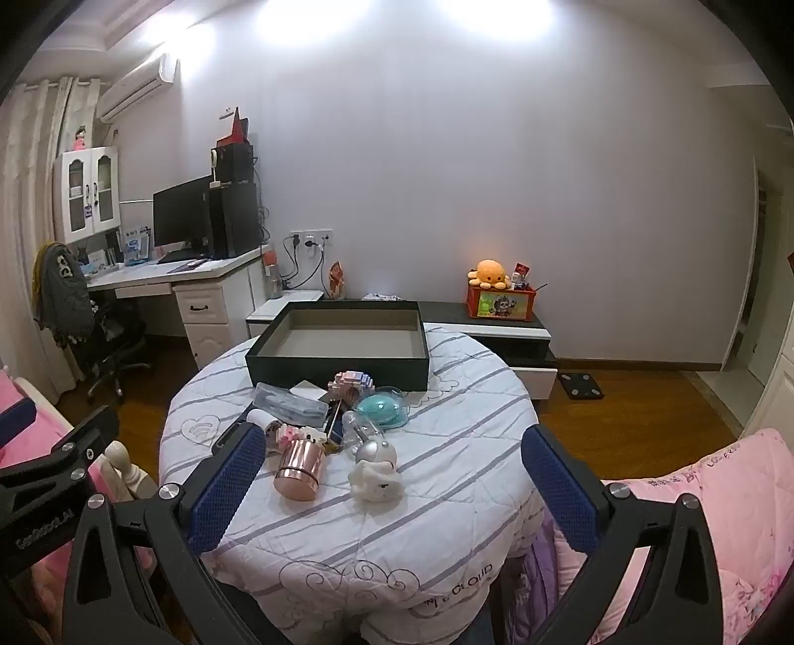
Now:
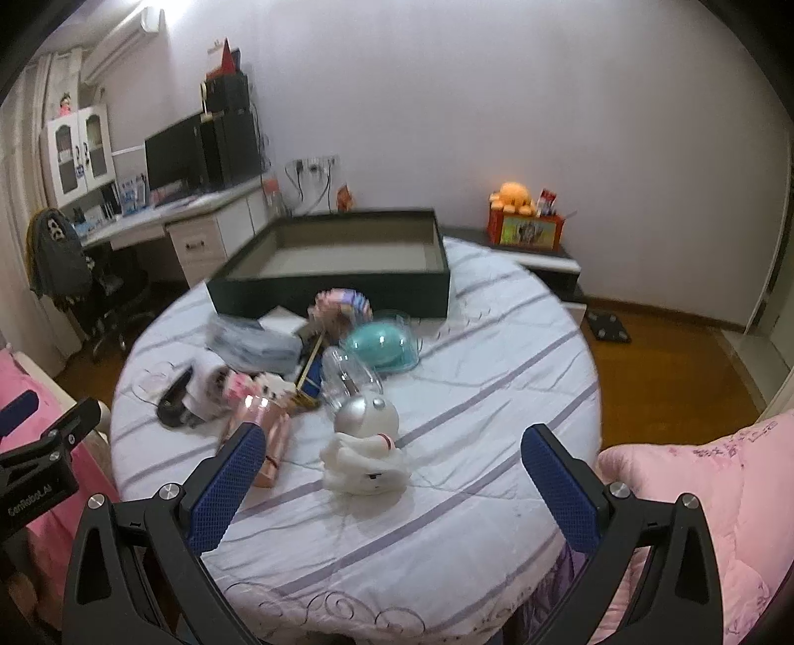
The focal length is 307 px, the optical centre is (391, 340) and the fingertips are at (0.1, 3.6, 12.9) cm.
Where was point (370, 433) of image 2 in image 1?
[381, 460]
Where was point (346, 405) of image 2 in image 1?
[363, 447]
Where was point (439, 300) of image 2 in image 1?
[421, 378]
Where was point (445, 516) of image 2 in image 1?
[429, 512]
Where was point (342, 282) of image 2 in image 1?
[350, 364]
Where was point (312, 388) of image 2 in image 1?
[336, 437]
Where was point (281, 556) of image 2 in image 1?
[322, 541]
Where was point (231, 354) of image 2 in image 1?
[278, 413]
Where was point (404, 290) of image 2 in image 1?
[395, 370]
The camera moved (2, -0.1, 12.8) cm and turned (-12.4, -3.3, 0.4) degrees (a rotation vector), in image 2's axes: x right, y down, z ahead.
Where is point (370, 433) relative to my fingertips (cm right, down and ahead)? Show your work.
Match in image 1: (381, 460)
Lens distortion: too large to triangulate
Depth by eye ~ 18.2 cm
Right of the camera ~ -1.2 cm
Down from the camera ~ 5.7 cm
Offset = (right, down, depth) - fingertips = (-1.2, 5.7, 18.2) - (0.1, 3.6, 12.9) = (-1.3, 2.1, 5.3) cm
If I closed now, would that point be between the fingertips? no
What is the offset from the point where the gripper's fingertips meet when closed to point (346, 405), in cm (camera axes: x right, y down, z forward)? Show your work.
Match in image 1: (363, 447)
Lens distortion: small
Corrected for the turn = (363, 447) rotated by (12.4, 3.3, -0.4) degrees = (382, 377)
Parallax in x = 382 - 346 = 36 px
Pixels from centre = 382 - 391 = -9 px
Depth = (focal length * move right - pixels from centre * move ahead) / parallax = (307 * 2 - (-9) * 12.8) / 36 = (614 - (-115.2)) / 36 = 729.2 / 36 = 20.3 cm
Right of the camera = (x - centre x) * depth / focal length = (346 - 391) * 20.3 / 307 = -3.0 cm
Down from the camera = (y - centre y) * depth / focal length = (405 - 340) * 20.3 / 307 = 4.3 cm
Offset = (right, down, depth) - fingertips = (-3.0, 4.3, 20.3) - (0.1, 3.6, 12.9) = (-3.1, 0.7, 7.4) cm
If I closed now, would that point be between the fingertips? no
